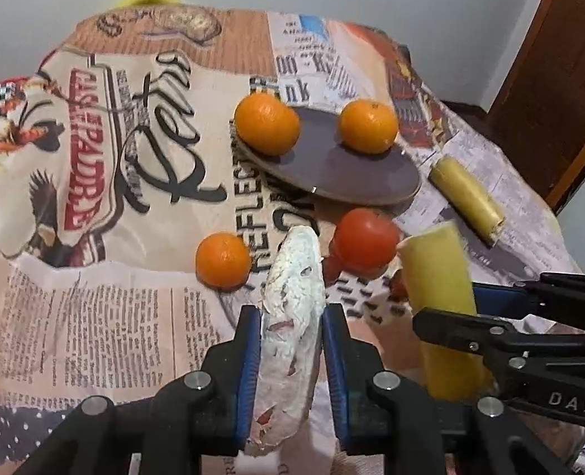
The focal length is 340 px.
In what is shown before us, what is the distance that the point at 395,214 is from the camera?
31.1 centimetres

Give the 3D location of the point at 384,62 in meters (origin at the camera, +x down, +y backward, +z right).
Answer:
(-0.308, -0.534, 0.162)

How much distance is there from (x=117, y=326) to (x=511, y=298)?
0.754ft

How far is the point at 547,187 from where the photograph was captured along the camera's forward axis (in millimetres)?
1657

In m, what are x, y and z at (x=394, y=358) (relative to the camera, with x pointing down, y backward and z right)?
(0.080, -0.209, 0.067)

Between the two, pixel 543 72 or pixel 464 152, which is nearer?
pixel 464 152

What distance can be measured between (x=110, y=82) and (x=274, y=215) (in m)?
0.284

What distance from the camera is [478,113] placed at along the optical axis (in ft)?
6.692

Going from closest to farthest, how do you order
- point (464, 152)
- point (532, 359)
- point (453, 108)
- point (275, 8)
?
point (532, 359) → point (464, 152) → point (275, 8) → point (453, 108)

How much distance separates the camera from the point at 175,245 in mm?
238

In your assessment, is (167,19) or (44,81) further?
(167,19)

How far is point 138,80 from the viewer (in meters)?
0.361

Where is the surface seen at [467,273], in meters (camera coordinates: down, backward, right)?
(0.020, -0.166, 0.093)

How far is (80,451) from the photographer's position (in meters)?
0.049

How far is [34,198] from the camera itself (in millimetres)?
215

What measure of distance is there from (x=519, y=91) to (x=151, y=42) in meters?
2.185

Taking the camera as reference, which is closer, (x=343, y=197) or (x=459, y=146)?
(x=343, y=197)

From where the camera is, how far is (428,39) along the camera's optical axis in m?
1.508

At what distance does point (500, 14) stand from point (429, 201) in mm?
2036

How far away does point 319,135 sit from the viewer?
0.372 m

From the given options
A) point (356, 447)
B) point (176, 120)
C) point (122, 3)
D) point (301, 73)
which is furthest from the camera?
point (122, 3)

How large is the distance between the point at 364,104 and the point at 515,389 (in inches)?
12.79

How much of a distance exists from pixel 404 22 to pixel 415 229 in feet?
5.156
